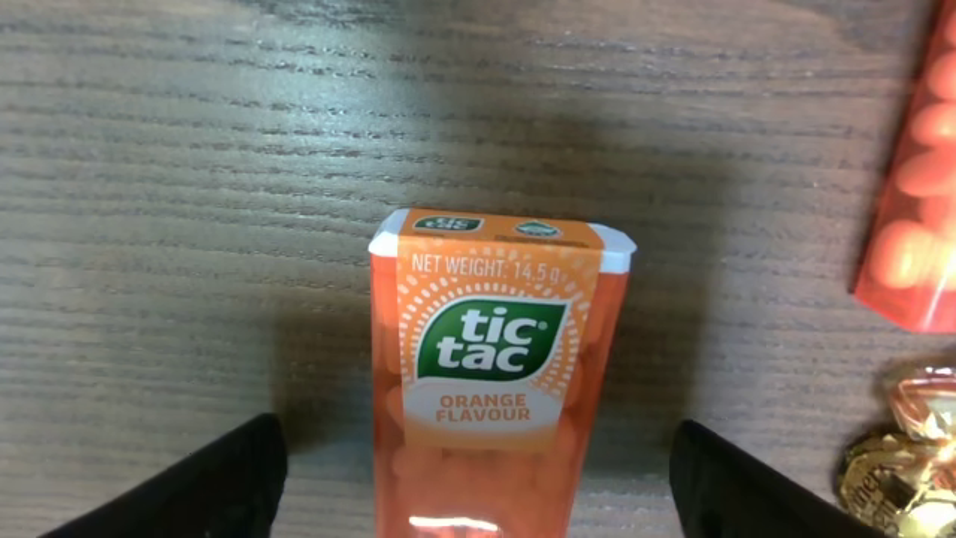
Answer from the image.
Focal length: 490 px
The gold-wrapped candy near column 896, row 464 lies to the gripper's right.
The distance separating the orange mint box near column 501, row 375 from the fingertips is 3 cm.
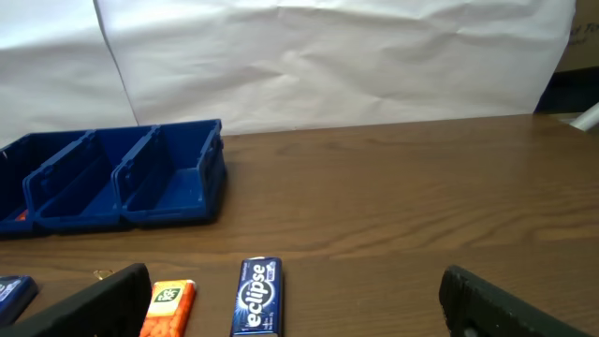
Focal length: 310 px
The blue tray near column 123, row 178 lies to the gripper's left.
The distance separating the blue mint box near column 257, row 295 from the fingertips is 18 cm.
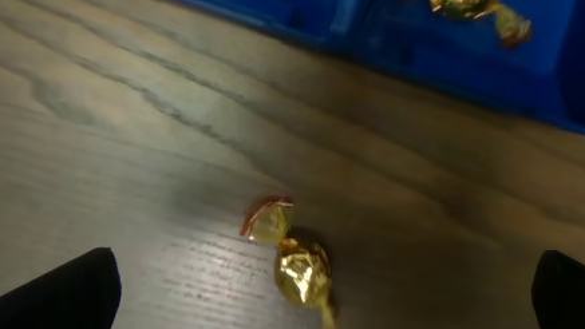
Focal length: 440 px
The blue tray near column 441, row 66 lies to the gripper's right.
